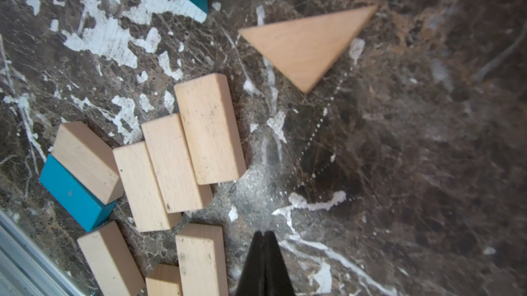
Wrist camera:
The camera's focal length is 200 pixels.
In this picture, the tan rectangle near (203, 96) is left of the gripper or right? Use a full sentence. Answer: To bring the tool in line with the tan rectangle near (203, 96), nudge it left.
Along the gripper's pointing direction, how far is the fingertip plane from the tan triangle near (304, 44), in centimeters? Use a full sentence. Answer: The forward offset of the tan triangle near (304, 44) from the gripper's fingertips along the gripper's axis is 2.6 centimeters.
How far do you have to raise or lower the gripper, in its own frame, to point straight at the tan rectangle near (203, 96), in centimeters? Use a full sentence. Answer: The TCP, moving up or down in the tool frame to center on the tan rectangle near (203, 96), needs to go 5.4 centimeters up.
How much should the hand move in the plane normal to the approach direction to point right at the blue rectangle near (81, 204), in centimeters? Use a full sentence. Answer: The alignment correction needed for the blue rectangle near (81, 204) in the tool frame is 14.3 centimeters left and 2.8 centimeters down.
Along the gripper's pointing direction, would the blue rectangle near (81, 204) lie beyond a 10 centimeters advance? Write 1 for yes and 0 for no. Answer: 0
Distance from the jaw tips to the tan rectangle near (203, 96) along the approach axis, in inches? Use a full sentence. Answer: Along the gripper's pointing direction, the tan rectangle near (203, 96) lies ahead of the fingertips by 1.8 inches.
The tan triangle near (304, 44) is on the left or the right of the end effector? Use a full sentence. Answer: The tan triangle near (304, 44) is positioned to the gripper's right.
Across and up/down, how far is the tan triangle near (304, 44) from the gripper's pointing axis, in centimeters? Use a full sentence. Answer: The in-plane displacement from the gripper axis to the tan triangle near (304, 44) amounts to 1.7 centimeters right and 8.2 centimeters up.
